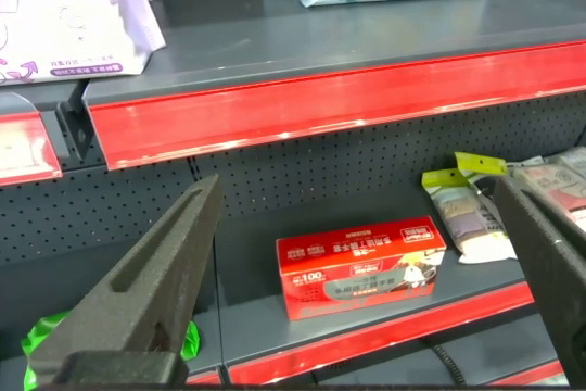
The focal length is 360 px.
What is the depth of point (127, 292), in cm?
7.8
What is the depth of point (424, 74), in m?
0.260
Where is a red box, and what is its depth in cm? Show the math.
Position in the image: (361, 266)
Opposite edges: (281, 280), (443, 254)
Size in pixels = √((443 - 281)² + (280 - 254)²) = 164 px
Real size ≈ 23.3 cm
Distance from the camera = focal length × real size / size in pixels = 360 × 23.3 / 164 = 51.1 cm
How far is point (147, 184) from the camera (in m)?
0.638
